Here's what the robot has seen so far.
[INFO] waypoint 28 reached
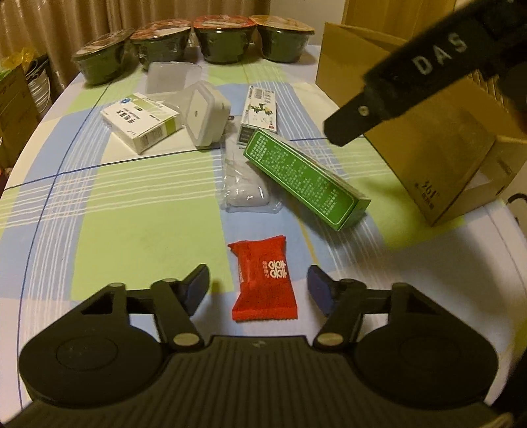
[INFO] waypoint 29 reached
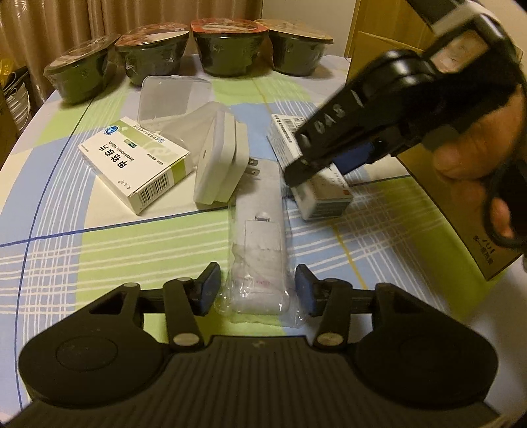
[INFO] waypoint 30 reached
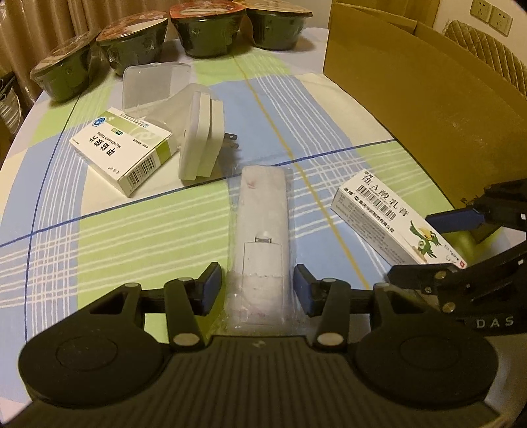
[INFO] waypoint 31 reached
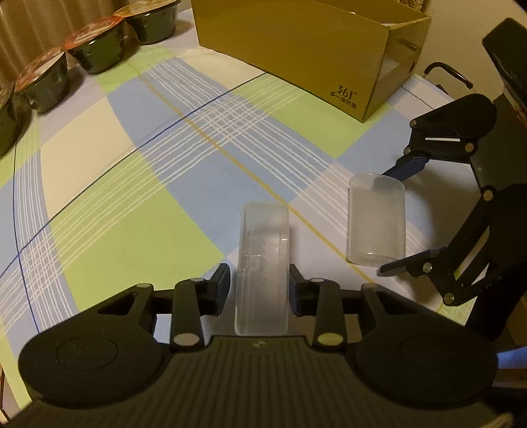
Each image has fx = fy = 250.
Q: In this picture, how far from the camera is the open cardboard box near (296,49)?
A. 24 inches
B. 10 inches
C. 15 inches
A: B
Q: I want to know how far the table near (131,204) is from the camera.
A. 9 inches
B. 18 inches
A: A
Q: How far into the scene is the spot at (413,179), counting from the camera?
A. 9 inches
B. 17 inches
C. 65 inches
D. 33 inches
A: A
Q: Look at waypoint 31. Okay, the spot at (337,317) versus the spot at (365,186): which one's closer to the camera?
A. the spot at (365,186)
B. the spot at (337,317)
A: B
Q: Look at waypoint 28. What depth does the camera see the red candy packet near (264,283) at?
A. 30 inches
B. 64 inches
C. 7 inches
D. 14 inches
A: C
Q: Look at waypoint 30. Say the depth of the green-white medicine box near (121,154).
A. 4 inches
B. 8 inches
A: B
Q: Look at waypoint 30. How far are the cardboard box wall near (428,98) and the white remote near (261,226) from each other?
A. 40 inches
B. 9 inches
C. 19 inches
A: B
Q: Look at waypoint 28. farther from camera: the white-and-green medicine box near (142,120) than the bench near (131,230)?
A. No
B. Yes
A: B
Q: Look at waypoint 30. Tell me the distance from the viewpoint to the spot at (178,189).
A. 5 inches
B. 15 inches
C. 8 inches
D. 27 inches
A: C
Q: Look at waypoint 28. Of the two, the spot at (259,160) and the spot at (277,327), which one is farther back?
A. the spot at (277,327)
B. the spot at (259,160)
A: B
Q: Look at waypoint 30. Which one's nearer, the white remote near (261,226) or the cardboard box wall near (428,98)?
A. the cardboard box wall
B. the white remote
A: B
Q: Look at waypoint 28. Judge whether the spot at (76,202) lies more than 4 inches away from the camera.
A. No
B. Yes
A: B
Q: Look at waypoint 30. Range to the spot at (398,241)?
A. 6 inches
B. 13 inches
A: A
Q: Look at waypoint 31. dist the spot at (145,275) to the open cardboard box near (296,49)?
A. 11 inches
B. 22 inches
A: A
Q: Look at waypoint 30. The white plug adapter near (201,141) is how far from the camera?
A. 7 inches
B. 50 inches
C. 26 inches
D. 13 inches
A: A
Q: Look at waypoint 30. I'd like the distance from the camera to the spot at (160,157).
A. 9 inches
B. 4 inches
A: A
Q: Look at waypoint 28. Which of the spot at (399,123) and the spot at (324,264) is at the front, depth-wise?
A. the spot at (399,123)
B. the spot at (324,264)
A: B
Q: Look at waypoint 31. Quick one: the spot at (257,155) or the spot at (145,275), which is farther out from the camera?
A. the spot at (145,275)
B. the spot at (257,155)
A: B
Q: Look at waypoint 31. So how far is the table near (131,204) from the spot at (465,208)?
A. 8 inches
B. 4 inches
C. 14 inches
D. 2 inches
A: C
